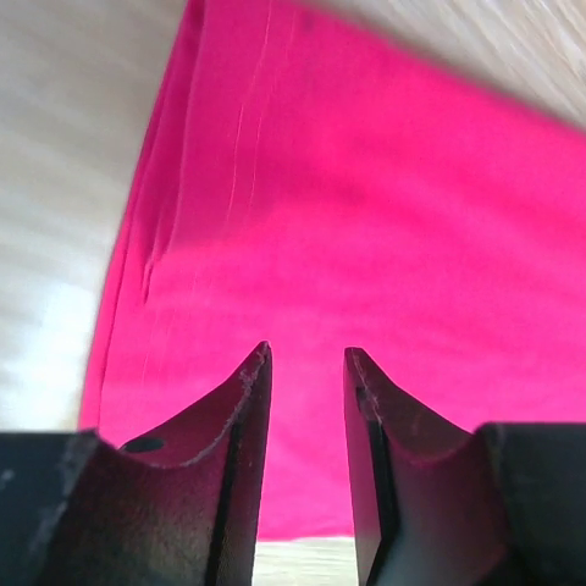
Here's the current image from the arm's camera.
Check the distance from my fingertips to the cloth located at (335, 195). No need to be exact. Approx. 2 inches.
